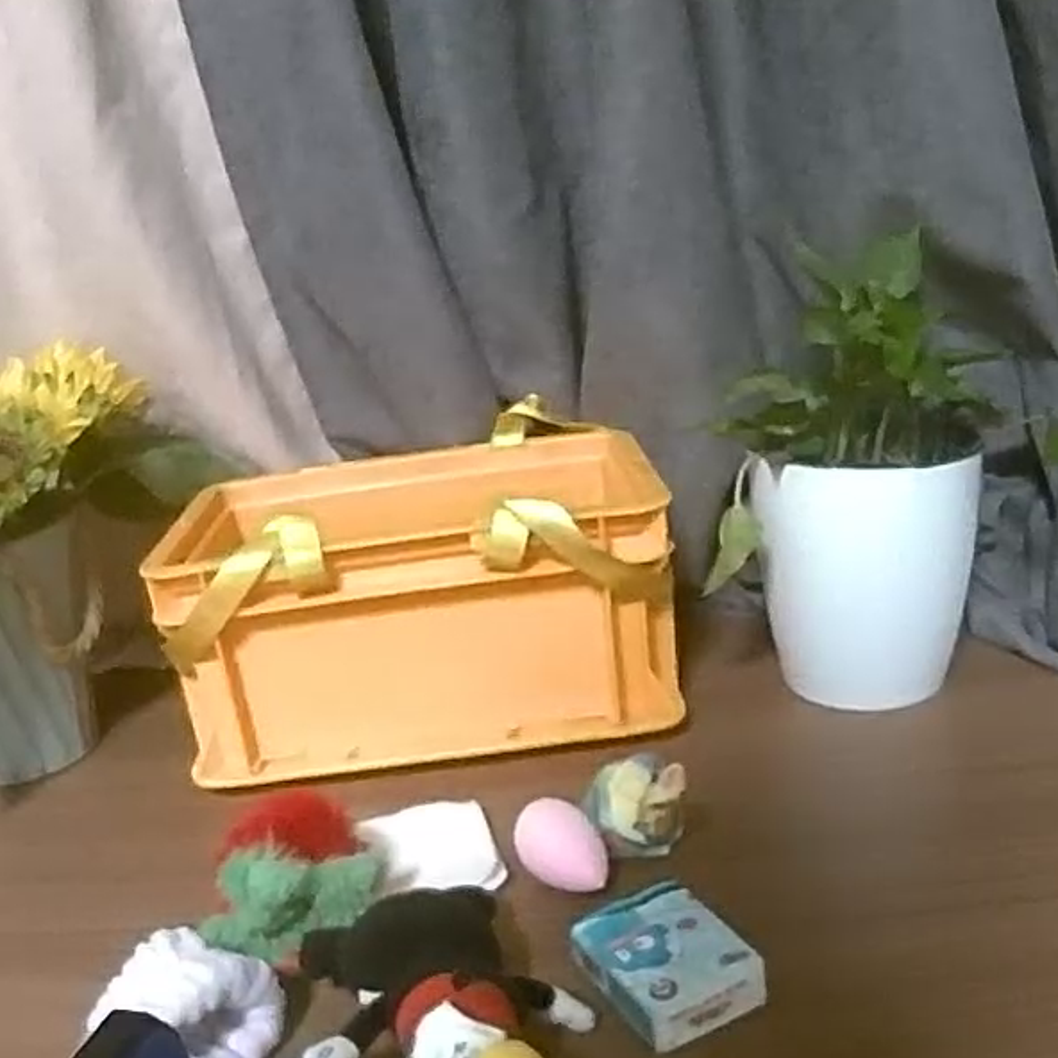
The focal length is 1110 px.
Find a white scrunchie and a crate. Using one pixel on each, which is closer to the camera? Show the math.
White scrunchie: pixel (199, 1010), depth ~ 38.6 cm
Crate: pixel (431, 617), depth ~ 58.9 cm
Compare the depths: 38.6 < 58.9
Closer: white scrunchie
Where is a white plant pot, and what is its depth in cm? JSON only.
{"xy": [869, 581], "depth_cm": 61.0}
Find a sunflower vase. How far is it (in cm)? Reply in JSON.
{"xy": [11, 680], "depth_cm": 60.6}
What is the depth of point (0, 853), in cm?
56.7
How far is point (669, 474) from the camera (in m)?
0.74
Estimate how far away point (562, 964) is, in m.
0.47
